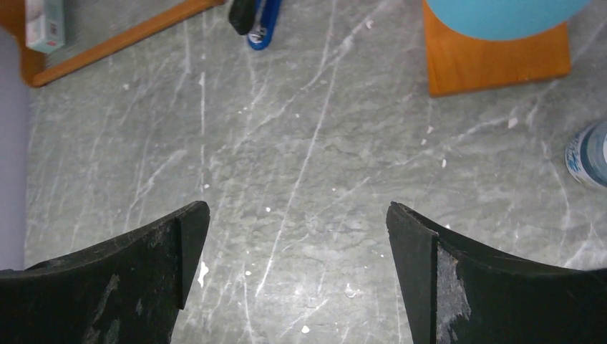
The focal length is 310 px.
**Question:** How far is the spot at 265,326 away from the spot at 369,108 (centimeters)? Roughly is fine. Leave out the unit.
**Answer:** 32

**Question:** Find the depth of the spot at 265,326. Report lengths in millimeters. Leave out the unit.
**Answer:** 417

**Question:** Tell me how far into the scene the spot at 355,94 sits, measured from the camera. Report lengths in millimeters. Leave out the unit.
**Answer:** 378

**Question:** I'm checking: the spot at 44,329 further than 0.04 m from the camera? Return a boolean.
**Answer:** true

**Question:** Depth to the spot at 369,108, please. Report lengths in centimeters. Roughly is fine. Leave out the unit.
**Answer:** 37

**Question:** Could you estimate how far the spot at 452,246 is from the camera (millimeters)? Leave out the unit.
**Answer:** 89

